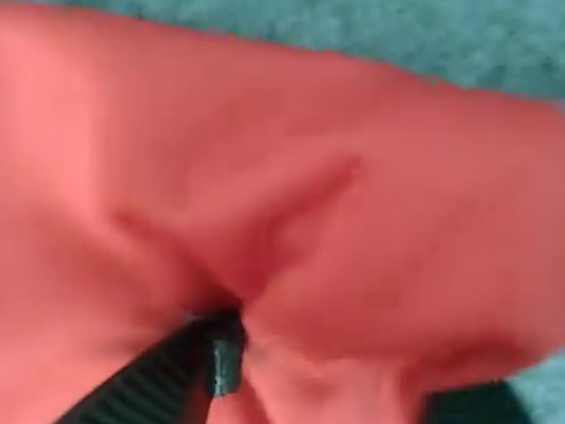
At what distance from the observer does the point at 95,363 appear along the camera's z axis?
14.0cm

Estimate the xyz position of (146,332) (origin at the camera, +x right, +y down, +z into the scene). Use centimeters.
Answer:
(-3.5, 3.1, 13.8)

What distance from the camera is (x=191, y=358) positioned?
0.109m

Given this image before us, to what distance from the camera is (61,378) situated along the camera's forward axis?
0.141m

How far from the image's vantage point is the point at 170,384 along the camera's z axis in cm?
10.0

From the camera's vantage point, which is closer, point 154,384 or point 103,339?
point 154,384

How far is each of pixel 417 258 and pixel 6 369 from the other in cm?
11.0

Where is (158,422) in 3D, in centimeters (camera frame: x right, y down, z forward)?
(-2.1, 3.6, 9.1)

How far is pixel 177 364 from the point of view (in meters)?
0.106

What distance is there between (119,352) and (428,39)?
104 millimetres

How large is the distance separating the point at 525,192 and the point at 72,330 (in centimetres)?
11.1

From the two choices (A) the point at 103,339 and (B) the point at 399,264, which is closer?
(B) the point at 399,264

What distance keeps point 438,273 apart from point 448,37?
0.141 ft

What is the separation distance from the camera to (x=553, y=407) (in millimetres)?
123

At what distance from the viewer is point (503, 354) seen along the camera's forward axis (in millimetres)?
110

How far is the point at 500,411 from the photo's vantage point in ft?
0.307

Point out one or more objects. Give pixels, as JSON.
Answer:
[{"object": "red shirt", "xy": [63, 124]}]
